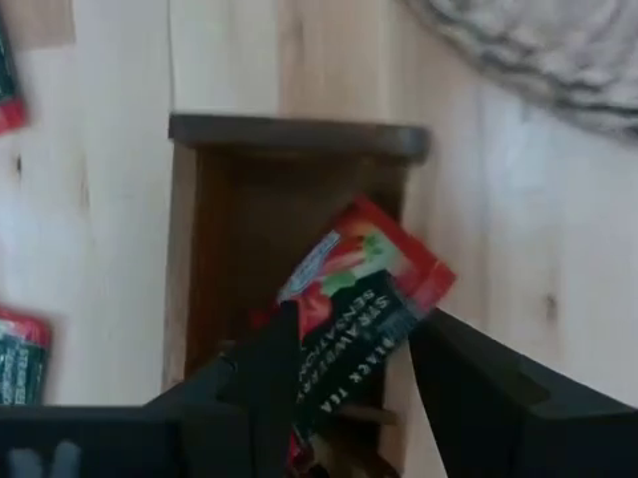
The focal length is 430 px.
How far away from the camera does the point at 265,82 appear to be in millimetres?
169

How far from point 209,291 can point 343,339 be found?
6.4cm

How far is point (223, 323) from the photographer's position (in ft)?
0.549

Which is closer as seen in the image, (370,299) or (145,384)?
(370,299)

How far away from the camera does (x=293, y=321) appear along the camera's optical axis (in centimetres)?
9.2

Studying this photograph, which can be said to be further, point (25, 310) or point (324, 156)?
point (25, 310)

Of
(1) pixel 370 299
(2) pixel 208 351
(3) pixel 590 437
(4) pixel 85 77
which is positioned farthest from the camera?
(4) pixel 85 77

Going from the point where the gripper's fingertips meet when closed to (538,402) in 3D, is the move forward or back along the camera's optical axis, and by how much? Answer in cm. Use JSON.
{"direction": "back", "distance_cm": 5.0}

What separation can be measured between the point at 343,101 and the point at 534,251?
0.299ft

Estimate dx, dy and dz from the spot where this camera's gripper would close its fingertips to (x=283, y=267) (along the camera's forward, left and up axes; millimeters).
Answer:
(59, 22, 8)

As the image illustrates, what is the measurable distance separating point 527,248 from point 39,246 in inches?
8.02

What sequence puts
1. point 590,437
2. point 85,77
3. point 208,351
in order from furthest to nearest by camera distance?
point 85,77 > point 208,351 > point 590,437

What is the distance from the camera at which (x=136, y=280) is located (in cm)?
18.4

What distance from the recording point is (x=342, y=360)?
103 millimetres

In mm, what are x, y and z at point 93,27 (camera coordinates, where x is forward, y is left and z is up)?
(176, 93, 87)

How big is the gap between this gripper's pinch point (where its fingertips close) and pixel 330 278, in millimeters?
11

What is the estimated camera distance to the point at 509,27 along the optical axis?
0.495ft

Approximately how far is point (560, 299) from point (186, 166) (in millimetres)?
140

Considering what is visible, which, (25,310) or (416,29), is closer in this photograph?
(416,29)

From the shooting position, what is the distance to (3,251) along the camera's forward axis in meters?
0.191

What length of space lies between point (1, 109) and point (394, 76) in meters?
0.166

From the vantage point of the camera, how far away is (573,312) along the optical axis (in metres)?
0.161

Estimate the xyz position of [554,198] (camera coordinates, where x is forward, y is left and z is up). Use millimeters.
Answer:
(158, -86, 15)

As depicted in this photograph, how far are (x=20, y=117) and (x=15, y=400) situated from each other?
0.127 m

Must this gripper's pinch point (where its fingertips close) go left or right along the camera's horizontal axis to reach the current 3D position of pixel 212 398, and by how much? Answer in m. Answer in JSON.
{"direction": "left", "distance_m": 0.023}

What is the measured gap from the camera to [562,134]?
6.14 inches

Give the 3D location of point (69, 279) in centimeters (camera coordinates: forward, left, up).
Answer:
(18.8, 11.0, -1.8)
